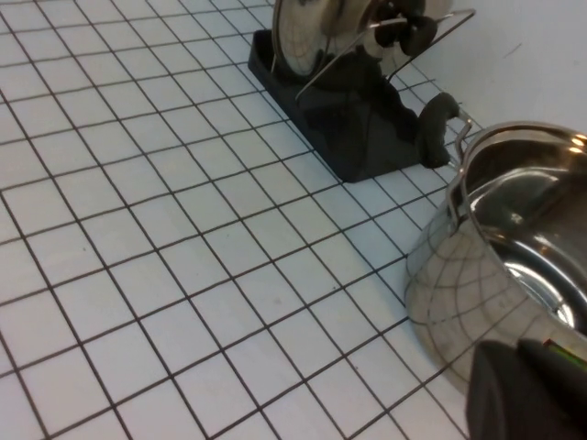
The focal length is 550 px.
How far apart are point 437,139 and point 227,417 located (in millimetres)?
224

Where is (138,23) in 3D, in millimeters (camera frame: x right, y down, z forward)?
(-161, -220, 590)

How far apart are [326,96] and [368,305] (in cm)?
23.3

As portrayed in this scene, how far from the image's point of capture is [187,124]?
20.41 inches

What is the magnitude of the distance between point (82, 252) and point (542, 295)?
1.253ft

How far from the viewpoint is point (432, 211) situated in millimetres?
546

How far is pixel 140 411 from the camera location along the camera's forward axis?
0.35m

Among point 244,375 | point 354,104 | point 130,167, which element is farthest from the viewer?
point 354,104

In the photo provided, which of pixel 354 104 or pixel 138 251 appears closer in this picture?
pixel 138 251

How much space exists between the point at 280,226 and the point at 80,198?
0.16m

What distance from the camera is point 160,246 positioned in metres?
0.43

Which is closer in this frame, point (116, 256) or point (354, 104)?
point (116, 256)

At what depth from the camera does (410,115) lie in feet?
1.98

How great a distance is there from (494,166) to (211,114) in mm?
263

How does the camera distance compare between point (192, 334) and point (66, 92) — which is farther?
point (66, 92)

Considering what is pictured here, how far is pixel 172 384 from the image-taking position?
36.3cm

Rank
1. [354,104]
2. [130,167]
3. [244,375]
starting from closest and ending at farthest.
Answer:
[244,375] → [130,167] → [354,104]

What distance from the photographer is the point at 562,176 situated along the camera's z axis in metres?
0.47

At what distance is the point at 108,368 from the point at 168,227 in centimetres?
12.4

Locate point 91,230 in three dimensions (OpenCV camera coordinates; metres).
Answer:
(-0.149, -0.001, 0.417)

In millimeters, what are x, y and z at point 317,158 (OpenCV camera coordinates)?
(26, -73, 545)

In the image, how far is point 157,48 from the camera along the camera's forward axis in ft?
1.89

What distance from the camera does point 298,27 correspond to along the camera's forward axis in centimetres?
48.7
